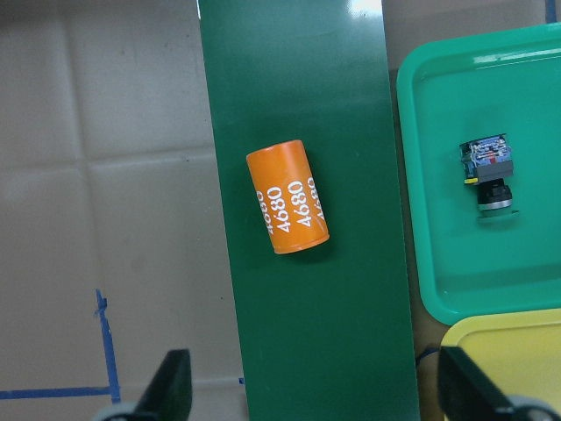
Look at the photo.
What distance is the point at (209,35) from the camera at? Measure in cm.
~33.0 cm
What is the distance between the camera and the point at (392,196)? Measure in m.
~0.333 m
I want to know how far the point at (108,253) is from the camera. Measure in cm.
~42.7 cm
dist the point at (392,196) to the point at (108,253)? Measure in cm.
~29.6 cm
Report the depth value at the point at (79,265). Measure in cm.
~43.0 cm
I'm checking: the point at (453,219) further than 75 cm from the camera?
no
